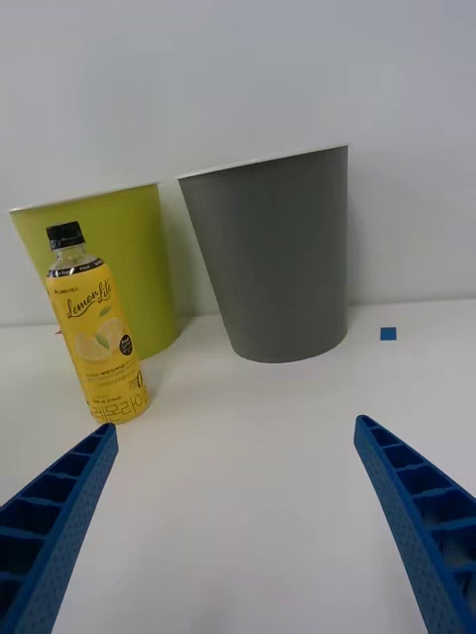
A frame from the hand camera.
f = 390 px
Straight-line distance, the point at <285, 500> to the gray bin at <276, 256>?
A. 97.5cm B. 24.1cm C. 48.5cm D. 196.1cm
B
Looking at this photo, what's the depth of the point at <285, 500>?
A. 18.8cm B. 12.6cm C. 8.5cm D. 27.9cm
D
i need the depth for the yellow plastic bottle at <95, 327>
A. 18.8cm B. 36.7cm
B
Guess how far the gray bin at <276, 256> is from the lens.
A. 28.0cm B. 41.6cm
B
